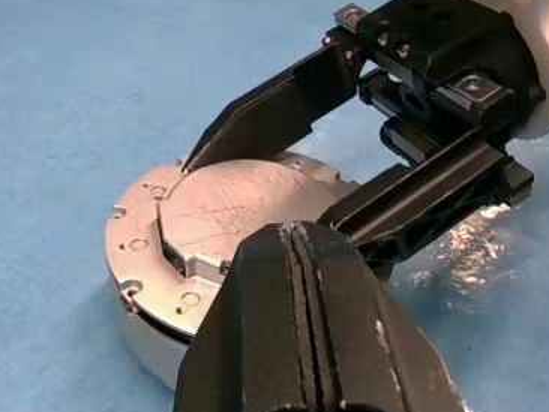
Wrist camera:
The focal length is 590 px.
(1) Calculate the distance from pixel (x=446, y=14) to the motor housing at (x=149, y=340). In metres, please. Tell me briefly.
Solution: Somewhere around 0.129 meters.
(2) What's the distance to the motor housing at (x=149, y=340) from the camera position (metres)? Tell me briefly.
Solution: Approximately 0.173 meters.
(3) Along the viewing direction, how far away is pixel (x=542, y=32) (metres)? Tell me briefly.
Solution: Around 0.161 meters.
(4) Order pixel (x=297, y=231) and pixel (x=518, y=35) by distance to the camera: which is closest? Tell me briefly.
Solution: Pixel (x=297, y=231) is in front.
